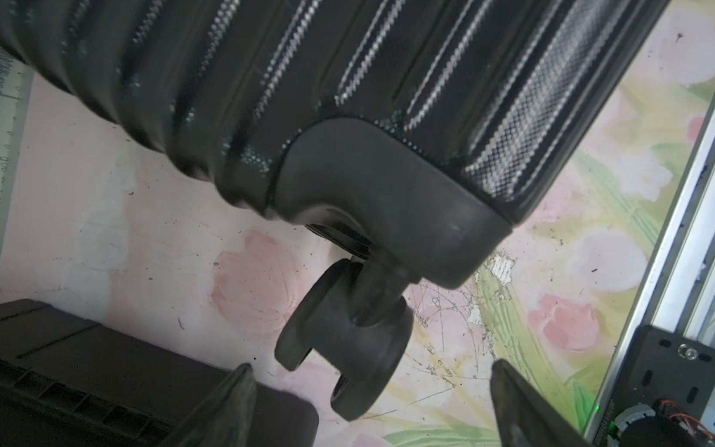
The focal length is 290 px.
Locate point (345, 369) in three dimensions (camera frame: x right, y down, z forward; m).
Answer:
(-0.004, 0.050, 0.109)

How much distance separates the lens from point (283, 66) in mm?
90

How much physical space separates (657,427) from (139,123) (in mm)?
442

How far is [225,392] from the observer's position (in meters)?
0.082

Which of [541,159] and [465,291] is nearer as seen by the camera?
[541,159]

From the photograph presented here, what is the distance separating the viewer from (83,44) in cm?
10.2

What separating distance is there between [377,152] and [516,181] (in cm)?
4.0

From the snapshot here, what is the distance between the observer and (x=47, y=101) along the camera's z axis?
1.206 ft

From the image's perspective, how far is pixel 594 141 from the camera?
0.265 metres

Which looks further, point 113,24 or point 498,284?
point 498,284

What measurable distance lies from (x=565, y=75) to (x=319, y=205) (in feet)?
0.258

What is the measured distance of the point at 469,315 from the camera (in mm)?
300

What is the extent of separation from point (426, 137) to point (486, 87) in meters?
0.020

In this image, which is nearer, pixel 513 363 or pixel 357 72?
pixel 357 72

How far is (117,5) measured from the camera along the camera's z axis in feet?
0.318

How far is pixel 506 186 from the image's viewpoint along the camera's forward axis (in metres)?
0.080

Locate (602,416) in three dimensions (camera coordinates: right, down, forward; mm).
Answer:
(248, 182, 283)

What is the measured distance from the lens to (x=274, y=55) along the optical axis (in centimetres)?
9.0

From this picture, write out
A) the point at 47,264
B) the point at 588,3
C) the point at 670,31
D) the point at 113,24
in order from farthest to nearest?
the point at 47,264 → the point at 670,31 → the point at 113,24 → the point at 588,3

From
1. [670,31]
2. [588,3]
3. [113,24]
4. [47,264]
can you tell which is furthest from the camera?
[47,264]

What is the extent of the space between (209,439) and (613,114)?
36.7cm

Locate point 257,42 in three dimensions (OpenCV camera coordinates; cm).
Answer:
(-3.1, -5.2, 9.1)

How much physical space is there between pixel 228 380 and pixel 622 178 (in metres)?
0.351
